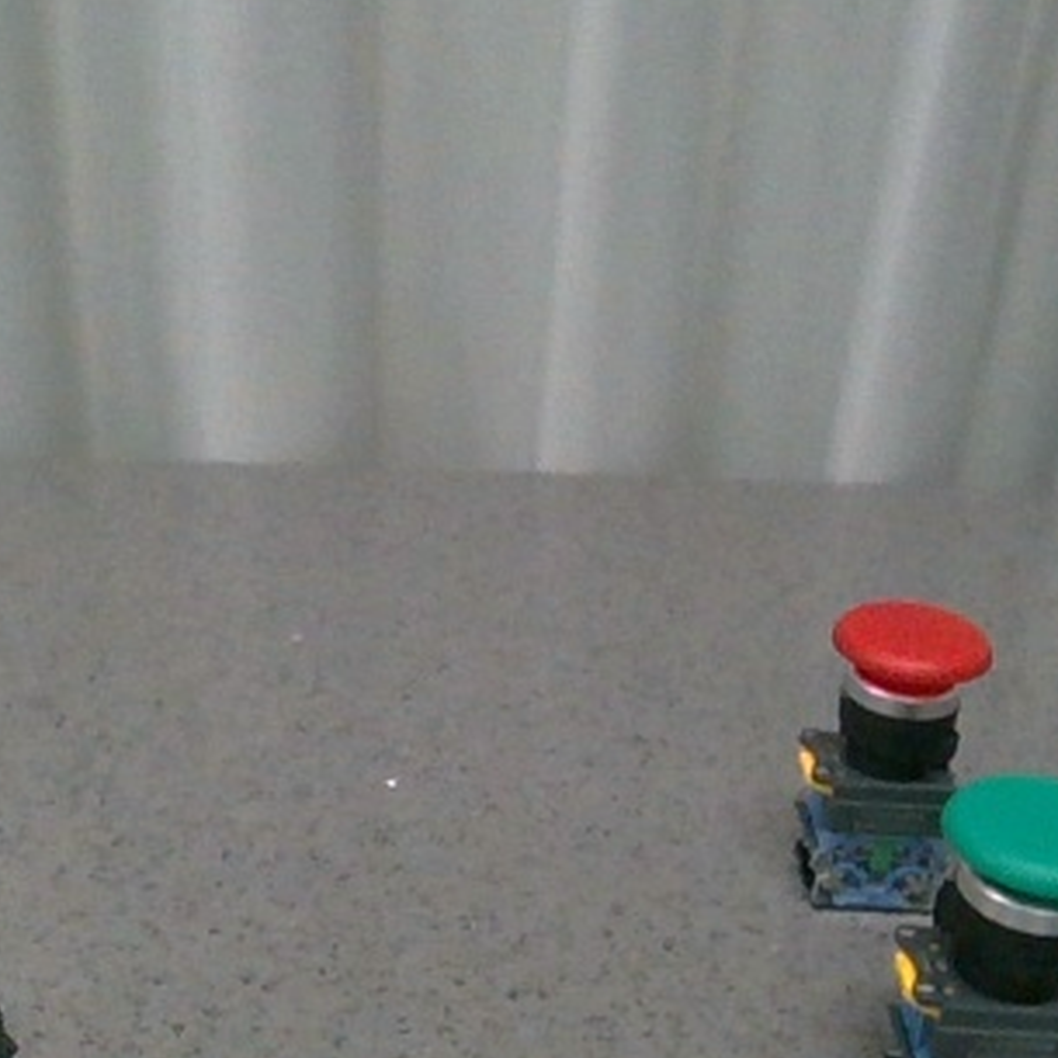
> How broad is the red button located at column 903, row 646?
3.6 centimeters.
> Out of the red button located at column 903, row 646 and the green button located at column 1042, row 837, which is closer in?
The green button.
